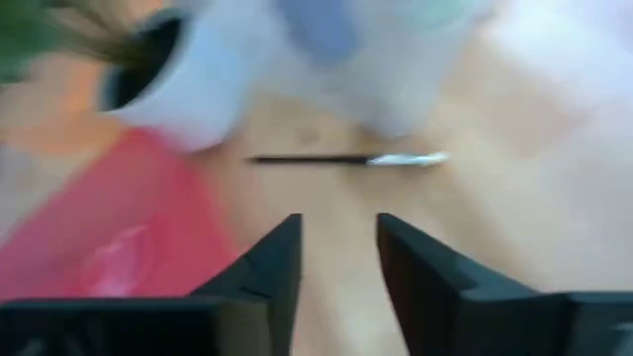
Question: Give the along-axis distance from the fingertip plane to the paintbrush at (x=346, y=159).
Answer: I'd say 120 millimetres.

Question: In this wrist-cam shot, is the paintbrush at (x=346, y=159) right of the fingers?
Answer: yep

